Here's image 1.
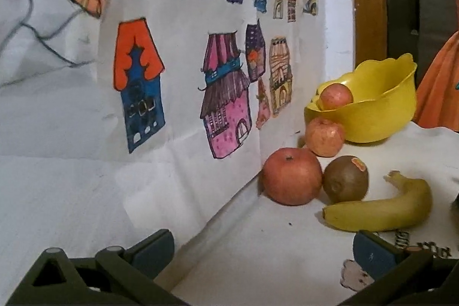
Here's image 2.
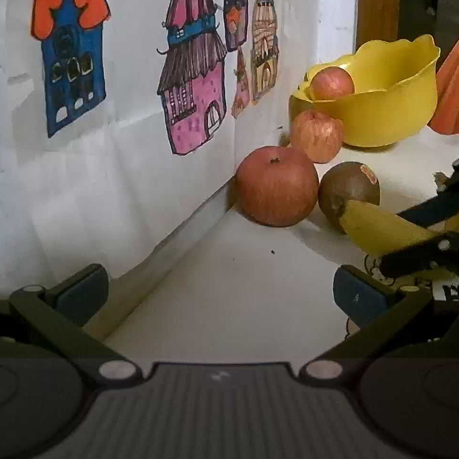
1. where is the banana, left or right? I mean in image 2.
right
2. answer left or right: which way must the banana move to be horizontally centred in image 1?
left
